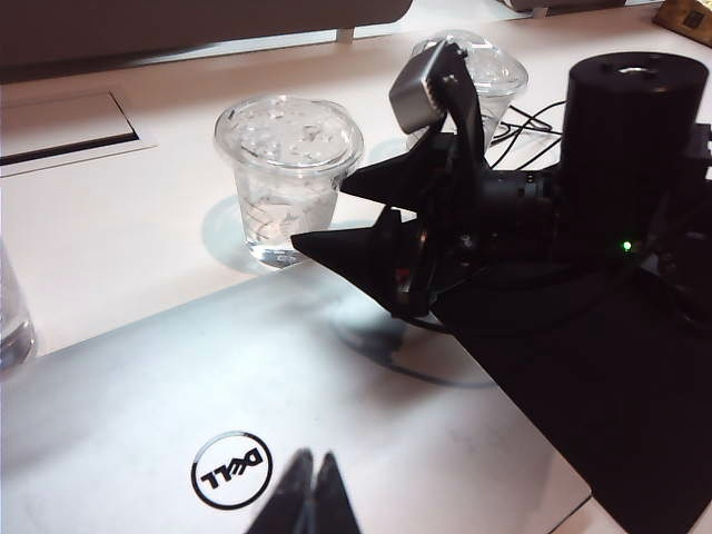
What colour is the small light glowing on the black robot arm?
Green

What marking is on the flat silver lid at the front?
It has a dark DELL logo inside a circle.

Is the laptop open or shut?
Shut

Say how much deeper the spot at pixel [145, 161] sits than the spot @ [287, 179]. I need it in cm. Reply in plain English.
Roughly 14.6 cm.

